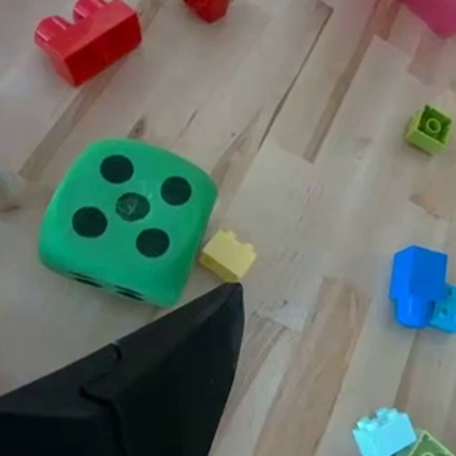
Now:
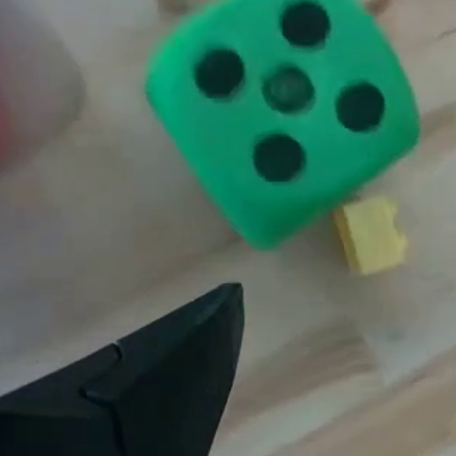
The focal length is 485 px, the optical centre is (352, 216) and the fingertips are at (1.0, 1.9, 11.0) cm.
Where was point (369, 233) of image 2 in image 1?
[227, 254]
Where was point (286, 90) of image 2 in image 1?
[131, 207]
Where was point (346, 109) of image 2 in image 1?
[169, 196]
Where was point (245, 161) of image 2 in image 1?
[136, 254]
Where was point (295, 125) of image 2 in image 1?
[149, 220]
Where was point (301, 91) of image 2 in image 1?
[139, 202]
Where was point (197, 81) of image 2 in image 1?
[80, 232]
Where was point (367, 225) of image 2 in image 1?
[223, 251]
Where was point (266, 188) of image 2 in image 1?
[157, 261]
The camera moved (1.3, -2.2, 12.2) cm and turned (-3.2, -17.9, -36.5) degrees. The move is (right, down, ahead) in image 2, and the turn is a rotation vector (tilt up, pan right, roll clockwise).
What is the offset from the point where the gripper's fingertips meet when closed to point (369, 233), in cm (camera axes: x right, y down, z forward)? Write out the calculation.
Match in image 1: (227, 254)
Lens distortion: small
With the camera's turn undone = (227, 254) rotated by (3.2, 17.9, 36.5) degrees = (382, 195)
Disparity in y = 195 - 233 = -38 px
Pixels from centre = 195 - 216 = -21 px
Depth = (focal length * move down - pixels from centre * move ahead) / disparity = (485 * (-2.2) - (-21) * 12.2) / (-38) = (-1067 - (-256.2)) / (-38) = -810.8 / (-38) = 21.3 cm
Right of the camera = (x - centre x) * depth / focal length = (369 - 352) * 21.3 / 485 = 0.7 cm
Down from the camera = (y - centre y) * depth / focal length = (233 - 216) * 21.3 / 485 = 0.7 cm
Offset = (right, down, depth) - fingertips = (0.7, 0.7, 21.3) - (1.0, 1.9, 11.0) = (-0.3, -1.2, 10.3) cm
Between the fingers? no
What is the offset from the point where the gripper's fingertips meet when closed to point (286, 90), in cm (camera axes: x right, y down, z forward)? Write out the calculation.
Match in image 1: (131, 207)
Lens distortion: small
With the camera's turn undone = (131, 207) rotated by (3.2, 17.9, 36.5) degrees = (338, 107)
Disparity in x = 338 - 286 = 52 px
Pixels from centre = 338 - 352 = -14 px
Depth = (focal length * move right - pixels from centre * move ahead) / disparity = (485 * 1.3 - (-14) * 12.2) / 52 = (630.5 - (-170.8)) / 52 = 801.3 / 52 = 15.4 cm
Right of the camera = (x - centre x) * depth / focal length = (286 - 352) * 15.4 / 485 = -2.1 cm
Down from the camera = (y - centre y) * depth / focal length = (90 - 216) * 15.4 / 485 = -4.0 cm
Offset = (right, down, depth) - fingertips = (-2.1, -4.0, 15.4) - (1.0, 1.9, 11.0) = (-3.1, -5.9, 4.4) cm
Between the fingers? no
